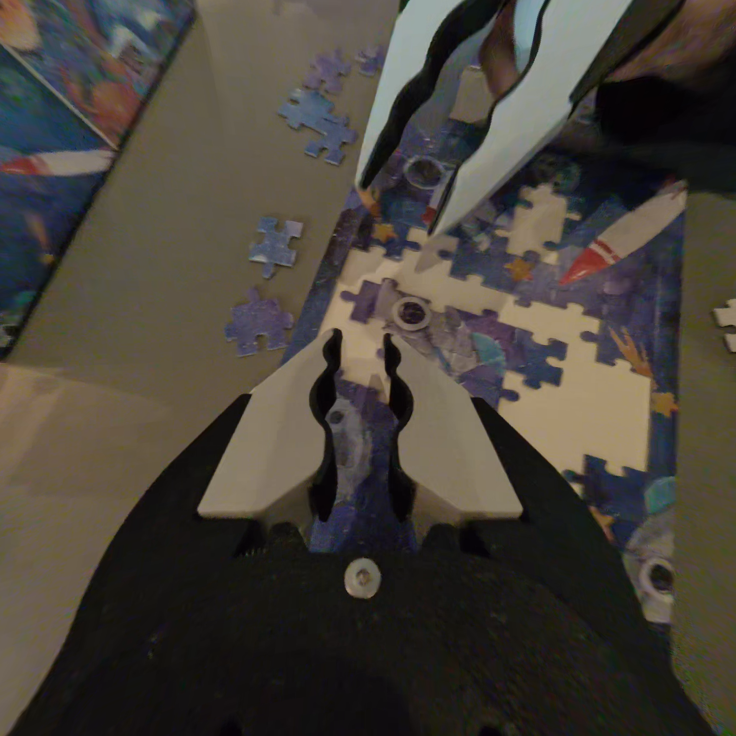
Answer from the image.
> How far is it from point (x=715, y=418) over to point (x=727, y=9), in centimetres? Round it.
19 centimetres.
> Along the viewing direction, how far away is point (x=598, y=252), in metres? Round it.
0.20 metres.
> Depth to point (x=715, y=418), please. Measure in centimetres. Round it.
17 centimetres.
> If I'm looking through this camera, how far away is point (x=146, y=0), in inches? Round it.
8 inches.
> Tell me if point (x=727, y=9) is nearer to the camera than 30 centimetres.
Yes.
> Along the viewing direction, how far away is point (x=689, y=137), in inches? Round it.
9 inches.
